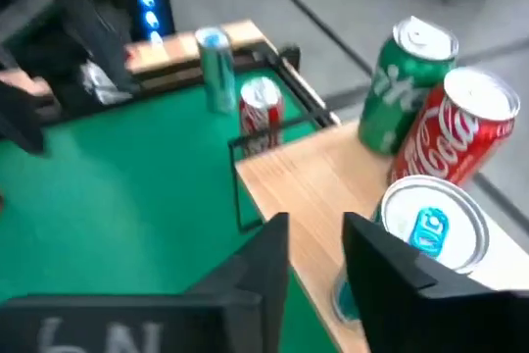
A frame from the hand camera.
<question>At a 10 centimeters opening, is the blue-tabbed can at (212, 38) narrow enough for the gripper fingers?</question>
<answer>Yes.</answer>
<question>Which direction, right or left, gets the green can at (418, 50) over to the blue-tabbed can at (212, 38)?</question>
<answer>Left.</answer>
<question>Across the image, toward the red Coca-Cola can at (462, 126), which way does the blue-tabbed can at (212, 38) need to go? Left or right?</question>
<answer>Right.</answer>
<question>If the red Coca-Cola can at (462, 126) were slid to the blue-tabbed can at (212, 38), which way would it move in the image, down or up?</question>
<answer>Up.</answer>
